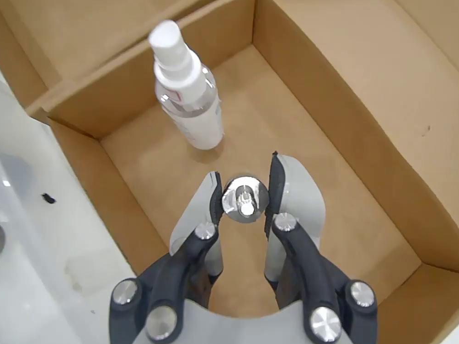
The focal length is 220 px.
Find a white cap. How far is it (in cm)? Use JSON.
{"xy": [172, 50], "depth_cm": 9.9}
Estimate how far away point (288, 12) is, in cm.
18.6
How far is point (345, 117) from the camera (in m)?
0.20
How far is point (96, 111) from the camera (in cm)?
19.6
